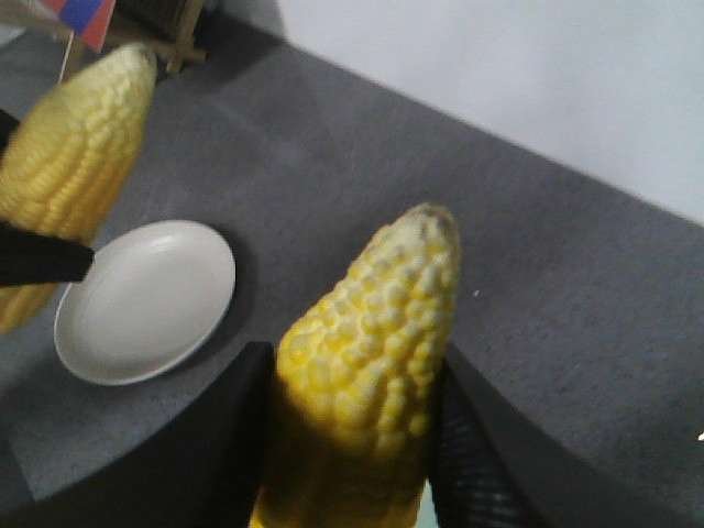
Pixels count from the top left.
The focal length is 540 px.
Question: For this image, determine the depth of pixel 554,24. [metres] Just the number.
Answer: 0.486

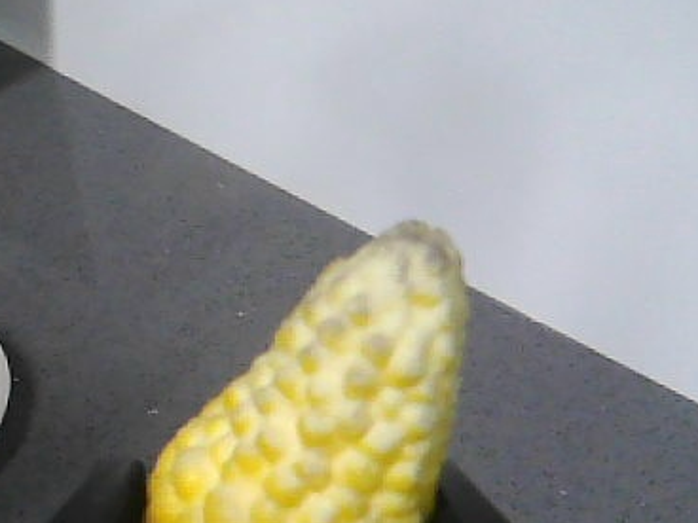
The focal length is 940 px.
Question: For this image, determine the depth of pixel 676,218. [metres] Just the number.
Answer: 0.674

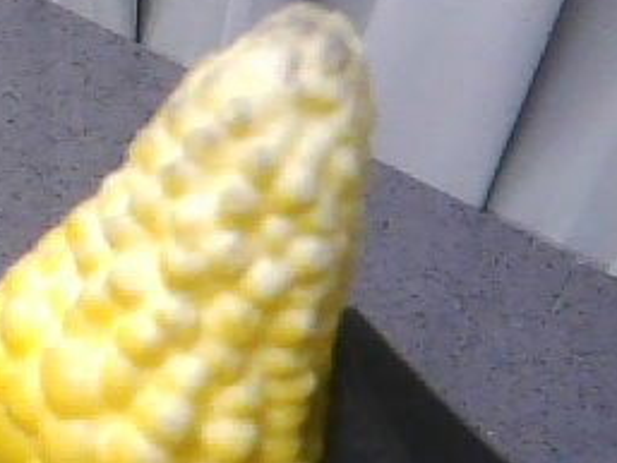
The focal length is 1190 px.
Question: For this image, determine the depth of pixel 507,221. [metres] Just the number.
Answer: 0.736

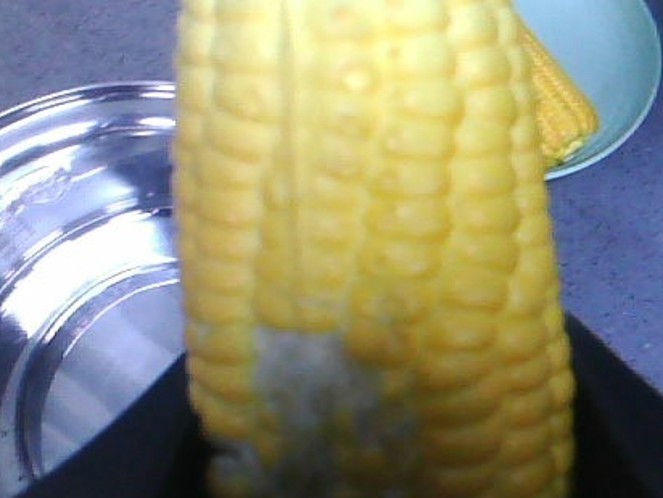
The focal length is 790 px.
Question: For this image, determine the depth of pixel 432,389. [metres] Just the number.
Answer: 0.084

